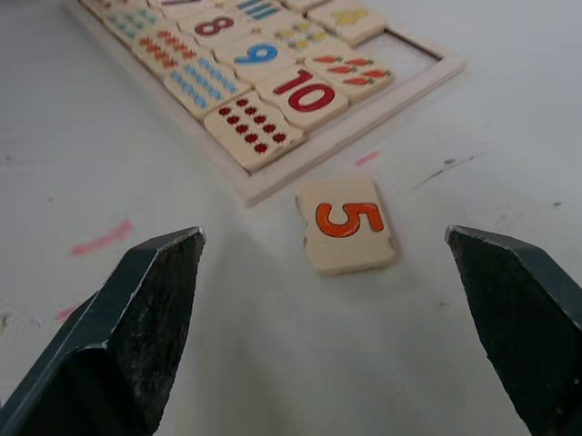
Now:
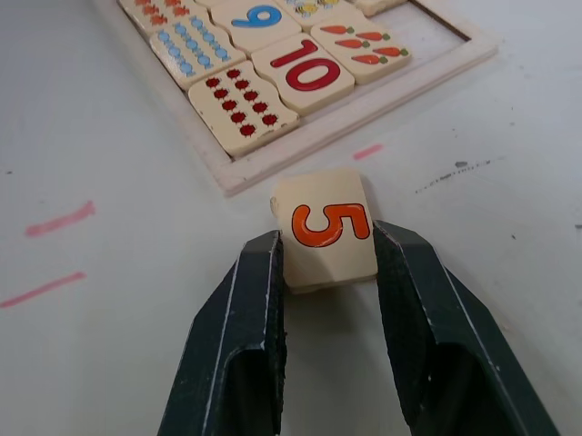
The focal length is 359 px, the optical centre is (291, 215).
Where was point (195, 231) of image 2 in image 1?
[225, 237]
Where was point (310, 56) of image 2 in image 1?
[307, 83]
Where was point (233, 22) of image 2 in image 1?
[235, 60]
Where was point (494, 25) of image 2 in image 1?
[460, 46]
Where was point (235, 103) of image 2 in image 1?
[246, 126]
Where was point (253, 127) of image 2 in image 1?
[265, 145]
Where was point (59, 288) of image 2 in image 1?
hidden
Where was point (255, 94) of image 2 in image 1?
[264, 117]
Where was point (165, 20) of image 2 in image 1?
[175, 63]
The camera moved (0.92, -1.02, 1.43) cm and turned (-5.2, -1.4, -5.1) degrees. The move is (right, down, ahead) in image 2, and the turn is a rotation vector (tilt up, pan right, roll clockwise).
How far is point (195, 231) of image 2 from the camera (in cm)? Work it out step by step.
In image 1: (225, 237)
Lens distortion: small
Without the rotation = (225, 237) rotated by (5.2, 1.4, 5.1) degrees = (234, 199)
Shift in x = 234 − 195 = 39 px
Pixels from centre = 234 − 291 = -57 px
Depth = (focal length × move right − pixels from centre × move ahead) / shift = (359 × 0.92 − (-57) × 1.43) / 39 = (330.28 − (-81.51)) / 39 = 411.79 / 39 = 10.6 cm
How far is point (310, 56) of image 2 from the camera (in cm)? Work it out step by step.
In image 1: (307, 83)
Lens distortion: small
Without the rotation = (307, 83) rotated by (5.2, 1.4, 5.1) degrees = (330, 47)
Shift in x = 330 − 310 = 20 px
Pixels from centre = 330 − 291 = 39 px
Depth = (focal length × move right − pixels from centre × move ahead) / shift = (359 × 0.92 − 39 × 1.43) / 20 = (330.28 − 55.77) / 20 = 274.51 / 20 = 13.7 cm
